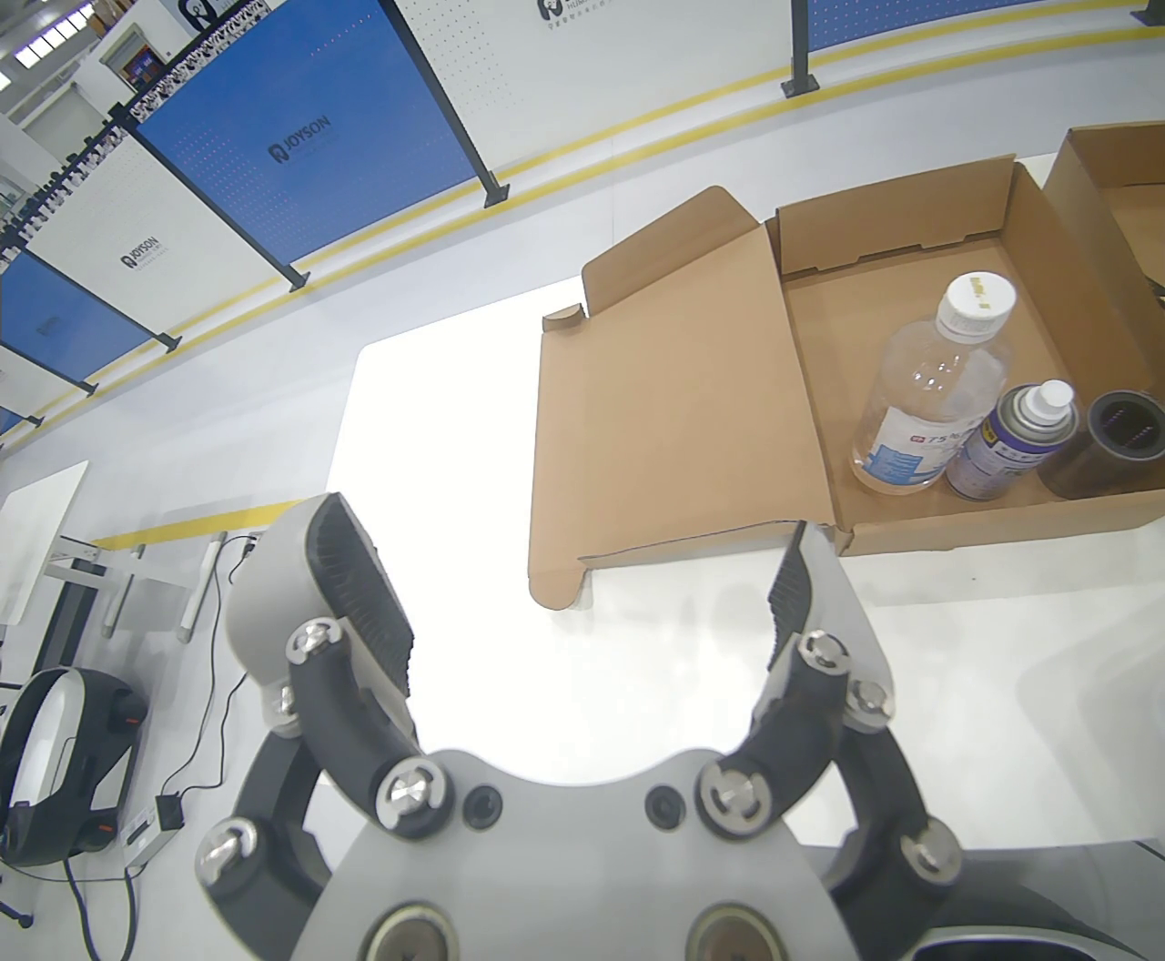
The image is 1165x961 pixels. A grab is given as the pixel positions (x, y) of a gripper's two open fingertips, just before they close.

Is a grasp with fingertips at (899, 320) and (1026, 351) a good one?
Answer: Yes

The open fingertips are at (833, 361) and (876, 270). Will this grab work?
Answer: No

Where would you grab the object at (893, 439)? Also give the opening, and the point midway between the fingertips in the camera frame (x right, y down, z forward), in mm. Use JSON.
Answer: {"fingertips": [[877, 350], [1047, 349]], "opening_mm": 78, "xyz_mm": [200, -78, 214]}

